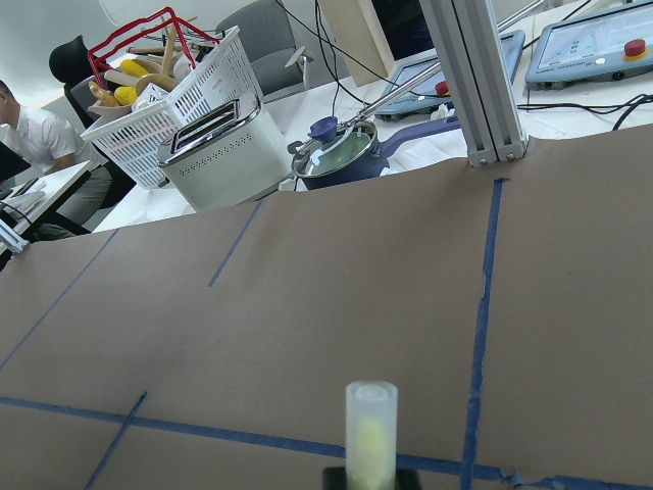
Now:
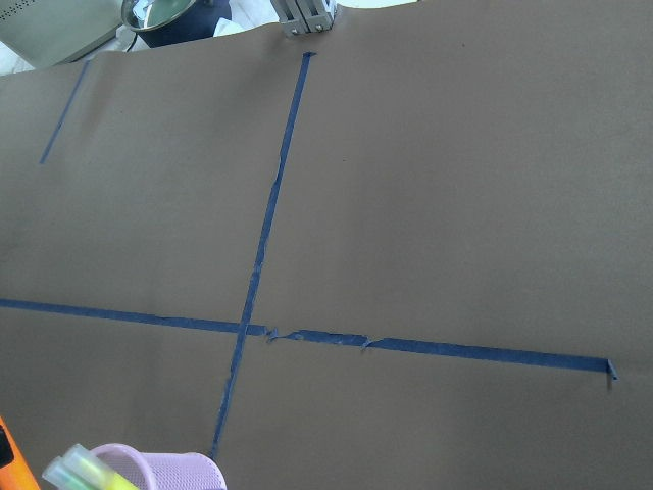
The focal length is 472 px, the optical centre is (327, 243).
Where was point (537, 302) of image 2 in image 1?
out of view
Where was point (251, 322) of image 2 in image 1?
[478, 461]
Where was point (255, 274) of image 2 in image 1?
[473, 400]
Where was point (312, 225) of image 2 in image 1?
[544, 343]
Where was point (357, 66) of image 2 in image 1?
[562, 187]
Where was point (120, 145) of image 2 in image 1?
[294, 268]
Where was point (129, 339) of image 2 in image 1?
[307, 475]
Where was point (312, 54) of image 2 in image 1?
[505, 180]
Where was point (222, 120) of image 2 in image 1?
[408, 242]
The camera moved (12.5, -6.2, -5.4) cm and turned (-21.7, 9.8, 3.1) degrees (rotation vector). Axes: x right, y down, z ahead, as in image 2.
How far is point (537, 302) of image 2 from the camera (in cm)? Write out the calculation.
Same point in image 1: out of view, so can't triangulate
Estimated depth ≈ 36.9 cm
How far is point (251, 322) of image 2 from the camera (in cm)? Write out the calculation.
Same point in image 1: (478, 461)
Lens distortion: small
With the camera's turn undone = (478, 461) rotated by (21.7, -9.8, -3.1) degrees = (389, 259)
Shift in x = 389 - 251 = 138 px
Pixels from centre = 389 - 327 = 62 px
Depth = (focal length * move right - pixels from centre * move ahead) / shift = (472 * 12.5 - 62 * (-5.4)) / 138 = (5900 - (-334.8)) / 138 = 6234.8 / 138 = 45.2 cm
